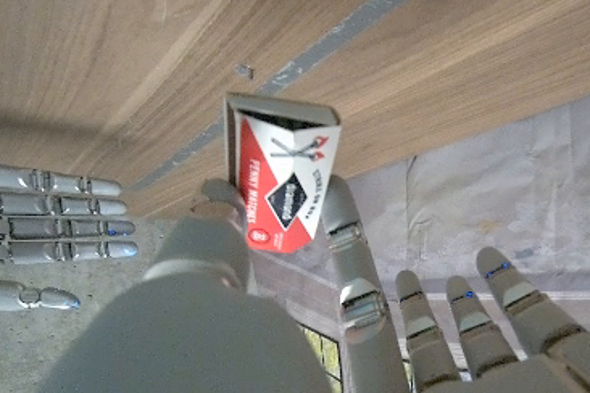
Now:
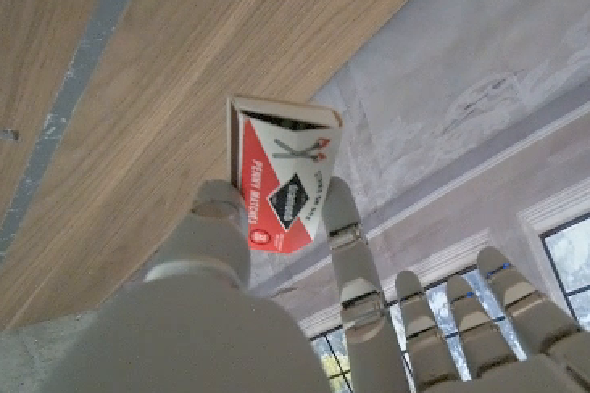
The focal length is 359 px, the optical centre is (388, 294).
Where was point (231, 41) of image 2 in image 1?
[511, 40]
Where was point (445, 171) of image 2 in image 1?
out of view
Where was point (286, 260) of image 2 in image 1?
[427, 272]
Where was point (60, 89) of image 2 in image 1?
[317, 41]
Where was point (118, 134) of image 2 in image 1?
[336, 97]
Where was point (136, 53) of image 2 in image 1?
[411, 27]
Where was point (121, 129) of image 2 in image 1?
[341, 94]
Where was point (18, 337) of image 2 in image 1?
[150, 226]
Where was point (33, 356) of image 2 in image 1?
[155, 248]
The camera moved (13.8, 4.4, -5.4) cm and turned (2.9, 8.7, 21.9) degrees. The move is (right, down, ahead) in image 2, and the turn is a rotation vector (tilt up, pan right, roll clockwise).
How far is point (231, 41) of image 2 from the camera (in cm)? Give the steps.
Same point in image 1: (511, 40)
Lens distortion: small, but non-square pixels can throw off triangulation
Depth ≈ 36.0 cm
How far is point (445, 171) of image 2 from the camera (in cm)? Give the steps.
Same point in image 1: out of view, so can't triangulate
Depth ≈ 44.0 cm
